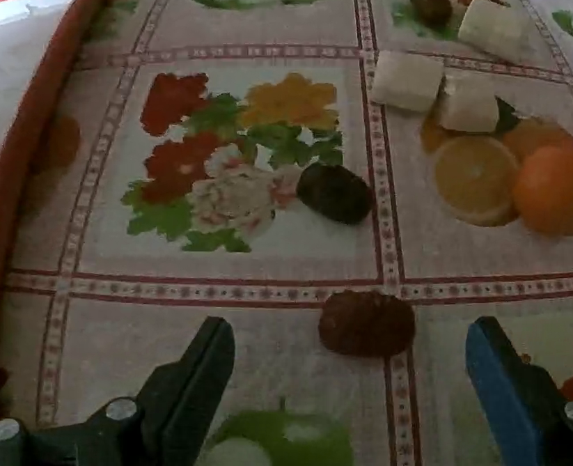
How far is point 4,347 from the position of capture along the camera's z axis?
0.134 metres

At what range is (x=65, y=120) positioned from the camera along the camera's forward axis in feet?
0.602

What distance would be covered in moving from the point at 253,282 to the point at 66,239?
78 mm

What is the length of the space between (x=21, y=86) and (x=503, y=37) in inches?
10.18

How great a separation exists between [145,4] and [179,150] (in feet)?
0.411

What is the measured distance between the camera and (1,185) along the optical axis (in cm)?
13.8

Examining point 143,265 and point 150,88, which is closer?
point 143,265

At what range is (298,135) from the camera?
0.173 m

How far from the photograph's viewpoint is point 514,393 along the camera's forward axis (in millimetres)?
77

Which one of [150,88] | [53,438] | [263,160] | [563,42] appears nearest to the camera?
[53,438]

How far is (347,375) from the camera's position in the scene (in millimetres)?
129

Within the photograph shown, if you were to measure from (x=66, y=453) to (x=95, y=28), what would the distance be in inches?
9.08

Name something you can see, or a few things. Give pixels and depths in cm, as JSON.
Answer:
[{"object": "red-rimmed tray", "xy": [28, 121], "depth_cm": 15.6}, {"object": "dark red date", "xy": [366, 323], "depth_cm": 12.5}]

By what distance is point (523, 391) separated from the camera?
0.076 metres

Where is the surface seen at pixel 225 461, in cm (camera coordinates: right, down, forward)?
(-2.1, 7.0, 11.8)

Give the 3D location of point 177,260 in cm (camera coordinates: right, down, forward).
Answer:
(-3.9, 1.0, 14.9)

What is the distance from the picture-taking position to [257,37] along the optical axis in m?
0.204

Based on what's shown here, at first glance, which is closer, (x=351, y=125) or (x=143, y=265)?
(x=143, y=265)
